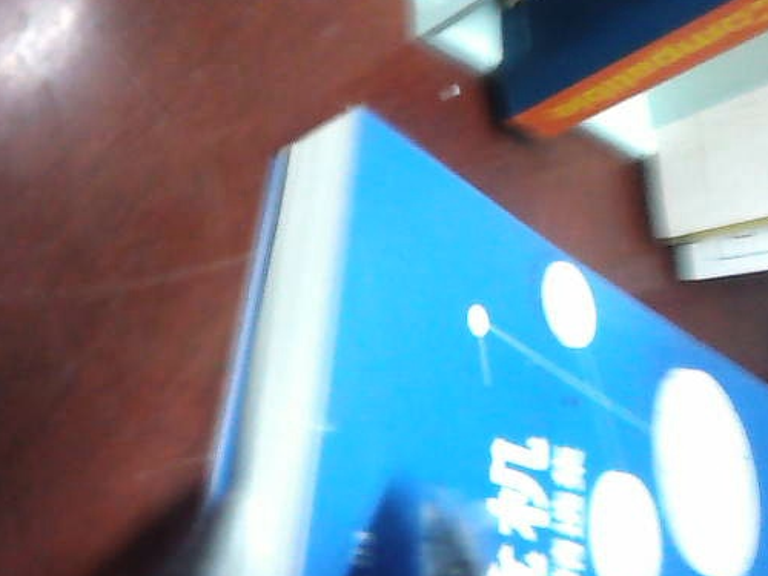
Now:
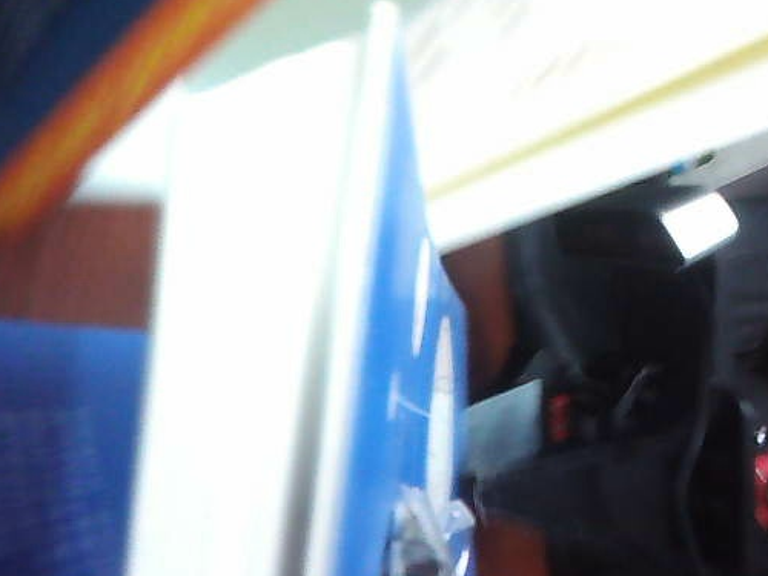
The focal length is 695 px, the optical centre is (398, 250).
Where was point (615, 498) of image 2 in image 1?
out of view
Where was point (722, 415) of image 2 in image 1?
out of view
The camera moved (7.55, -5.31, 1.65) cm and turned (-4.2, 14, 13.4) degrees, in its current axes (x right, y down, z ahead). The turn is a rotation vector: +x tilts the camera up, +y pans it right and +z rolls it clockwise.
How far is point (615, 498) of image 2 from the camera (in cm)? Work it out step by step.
Same point in image 1: out of view, so can't triangulate
Depth by eye ≈ 20.5 cm
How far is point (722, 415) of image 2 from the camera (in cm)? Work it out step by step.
Same point in image 1: out of view, so can't triangulate
Depth by eye ≈ 20.4 cm
